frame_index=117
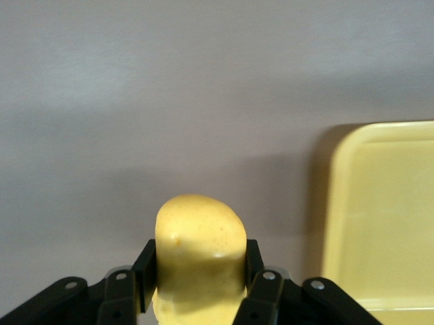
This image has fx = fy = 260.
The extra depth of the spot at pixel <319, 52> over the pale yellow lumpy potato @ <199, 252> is 4.2in.
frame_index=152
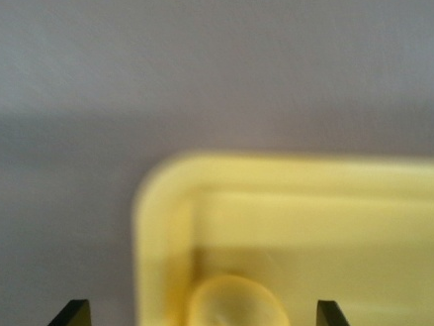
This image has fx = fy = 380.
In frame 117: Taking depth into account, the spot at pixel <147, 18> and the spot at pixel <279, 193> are 8.2in apart.
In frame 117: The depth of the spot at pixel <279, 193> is 10.7in.
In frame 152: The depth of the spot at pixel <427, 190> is 7.9in.
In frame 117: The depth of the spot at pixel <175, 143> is 10.3in.
